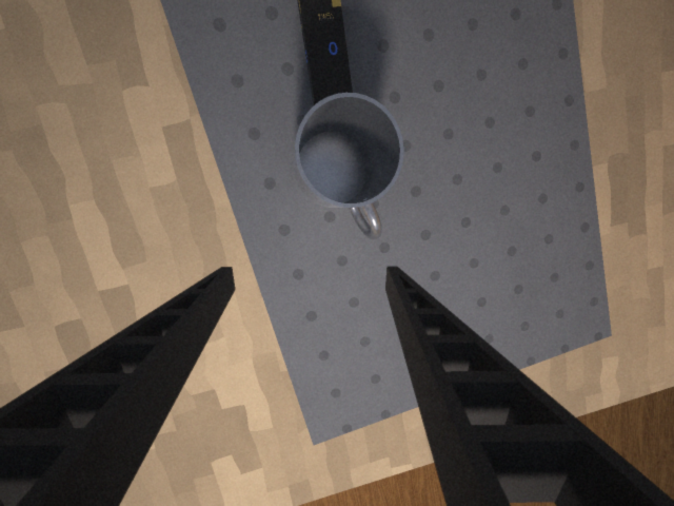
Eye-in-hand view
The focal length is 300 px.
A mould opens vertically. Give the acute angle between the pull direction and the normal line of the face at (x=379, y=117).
Approx. 90°.
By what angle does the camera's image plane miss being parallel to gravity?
Approx. 78°.
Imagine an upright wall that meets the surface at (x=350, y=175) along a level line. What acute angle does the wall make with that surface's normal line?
Approx. 0°.
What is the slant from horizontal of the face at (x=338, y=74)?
Approx. 0°.
